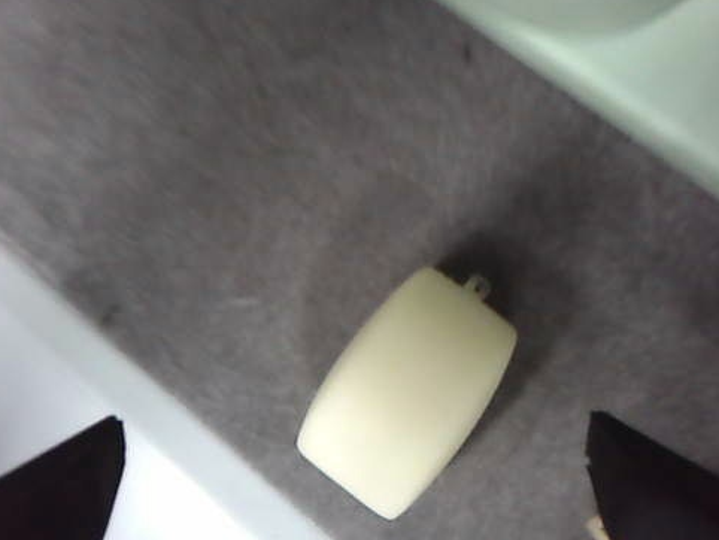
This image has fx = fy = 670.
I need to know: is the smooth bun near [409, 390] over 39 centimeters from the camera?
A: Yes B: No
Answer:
B
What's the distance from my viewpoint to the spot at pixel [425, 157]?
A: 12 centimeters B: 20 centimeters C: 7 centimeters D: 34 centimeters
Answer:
B
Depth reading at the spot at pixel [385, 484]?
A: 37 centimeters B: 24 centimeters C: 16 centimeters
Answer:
C
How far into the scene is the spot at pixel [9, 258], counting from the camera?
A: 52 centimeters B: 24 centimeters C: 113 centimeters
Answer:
B
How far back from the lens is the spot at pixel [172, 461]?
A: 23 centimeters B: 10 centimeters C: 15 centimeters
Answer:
A
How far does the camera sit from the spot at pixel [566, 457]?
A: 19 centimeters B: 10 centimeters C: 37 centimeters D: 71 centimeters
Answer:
A
